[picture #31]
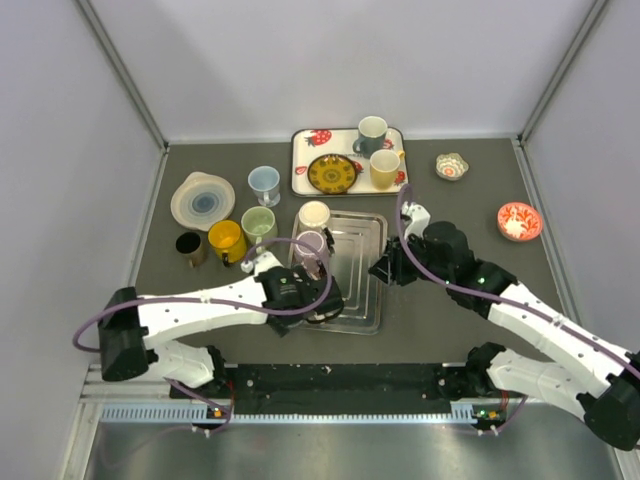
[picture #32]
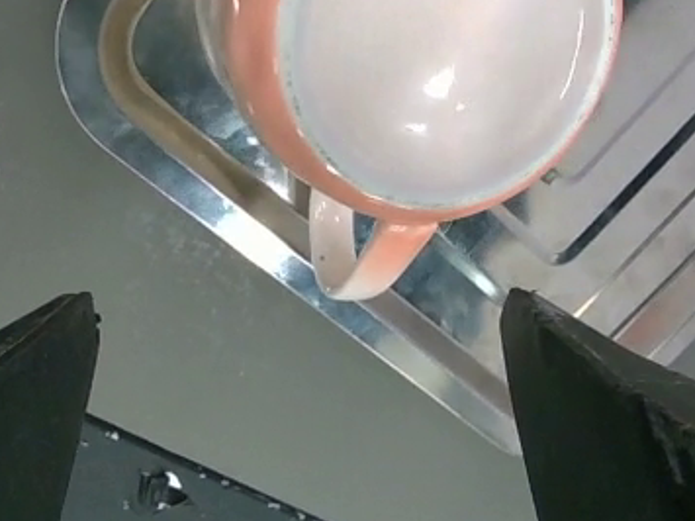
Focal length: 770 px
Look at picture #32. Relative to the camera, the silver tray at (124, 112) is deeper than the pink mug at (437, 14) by 2.7 inches.
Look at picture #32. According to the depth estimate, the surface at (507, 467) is 12.9 inches from the camera.
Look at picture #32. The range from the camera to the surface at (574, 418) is 4.4 inches.
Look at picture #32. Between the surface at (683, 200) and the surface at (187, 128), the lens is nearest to the surface at (187, 128).
